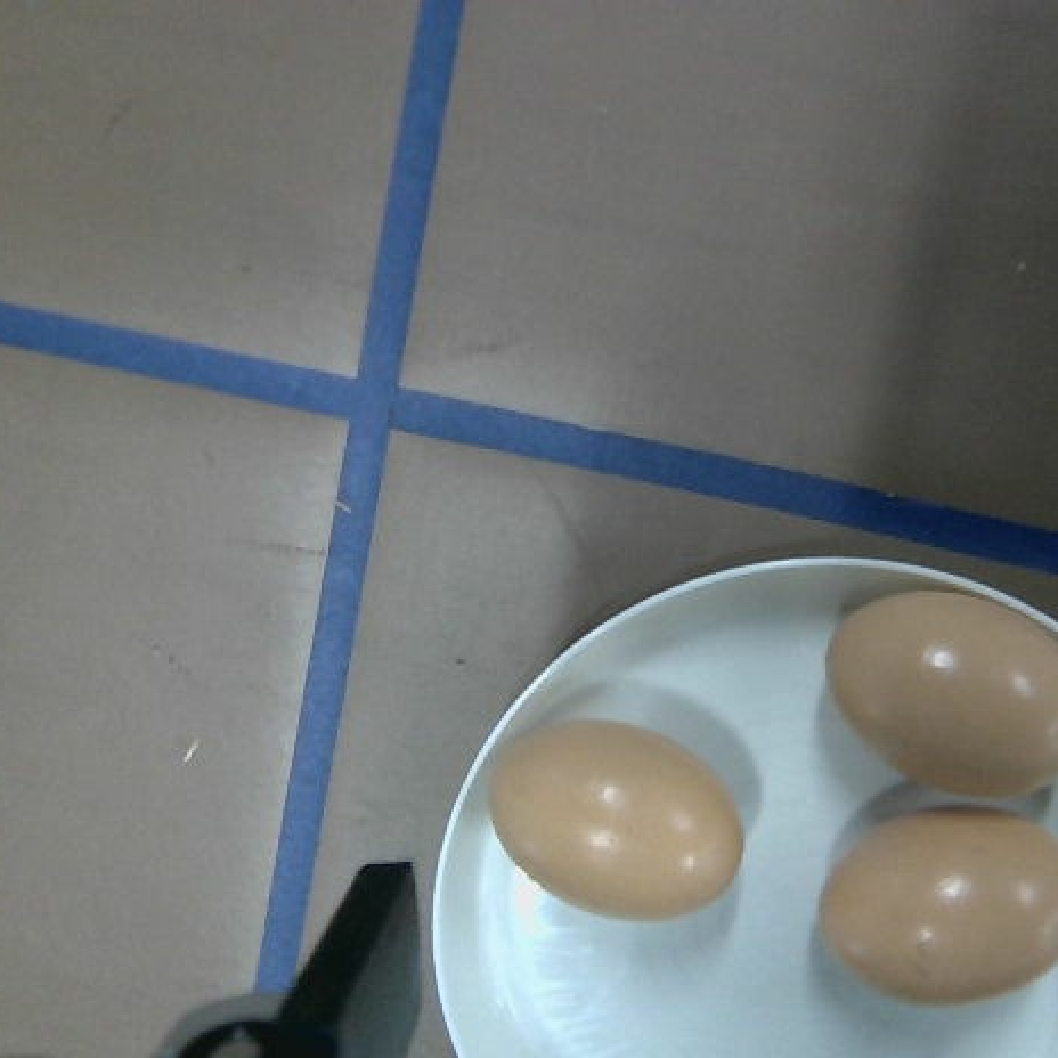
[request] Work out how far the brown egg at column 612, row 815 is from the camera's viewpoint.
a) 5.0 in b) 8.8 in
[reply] b) 8.8 in
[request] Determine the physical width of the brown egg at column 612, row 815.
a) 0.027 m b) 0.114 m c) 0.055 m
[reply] c) 0.055 m
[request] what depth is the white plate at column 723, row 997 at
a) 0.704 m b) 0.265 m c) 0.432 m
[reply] b) 0.265 m
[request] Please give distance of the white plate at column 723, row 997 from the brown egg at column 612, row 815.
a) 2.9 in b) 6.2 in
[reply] a) 2.9 in
